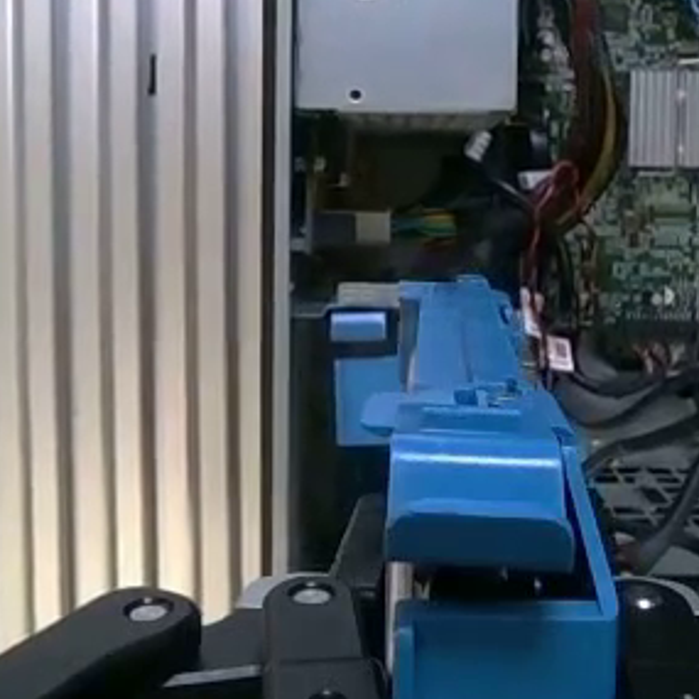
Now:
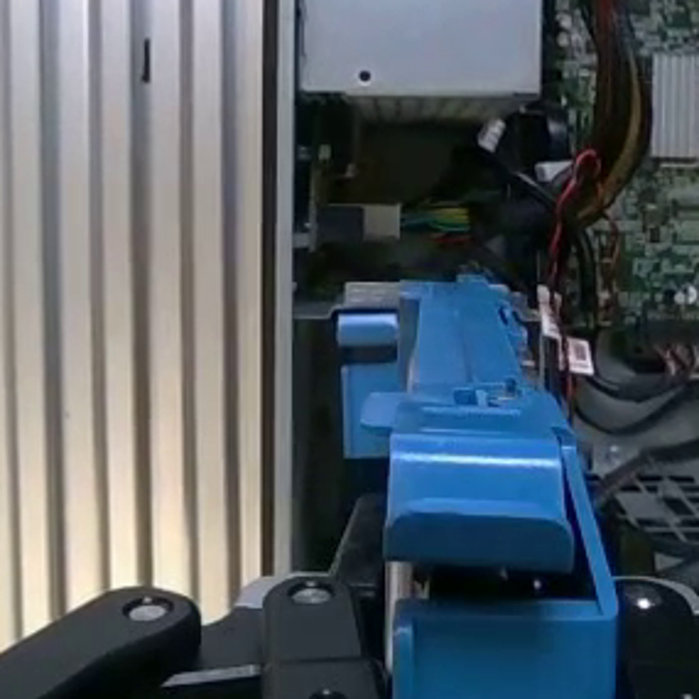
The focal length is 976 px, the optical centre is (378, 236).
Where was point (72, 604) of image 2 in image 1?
[81, 596]
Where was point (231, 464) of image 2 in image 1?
[233, 457]
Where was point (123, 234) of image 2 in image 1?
[131, 239]
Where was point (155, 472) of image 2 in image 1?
[160, 464]
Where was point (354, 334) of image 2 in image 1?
[346, 331]
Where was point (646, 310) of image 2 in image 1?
[625, 310]
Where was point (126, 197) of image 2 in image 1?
[133, 204]
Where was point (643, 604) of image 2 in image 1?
on the gripper
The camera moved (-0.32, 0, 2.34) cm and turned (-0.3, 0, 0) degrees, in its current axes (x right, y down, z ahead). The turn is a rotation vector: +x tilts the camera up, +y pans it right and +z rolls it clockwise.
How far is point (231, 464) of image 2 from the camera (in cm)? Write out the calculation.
Match in image 1: (233, 457)
Lens distortion: small
With the camera's turn undone = (233, 457) rotated by (0.3, 0, 0) degrees = (233, 452)
Shift in y = 452 − 464 = -12 px
Pixels from centre = 452 − 236 = 216 px
Depth = (focal length × move down − pixels from centre × move ahead) ÷ shift = (976 × 0 − 216 × 2.34) ÷ (-12) = (0 − 505.44) ÷ (-12) = -505.44 ÷ (-12) = 42.1 cm
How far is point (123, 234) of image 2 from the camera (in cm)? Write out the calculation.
Match in image 1: (131, 239)
Lens distortion: small
With the camera's turn undone = (131, 239) rotated by (0.3, 0, 0) degrees = (131, 234)
Shift in x = 131 − 123 = 8 px, too small to triangulate
Estimated depth ≈ 41.7 cm
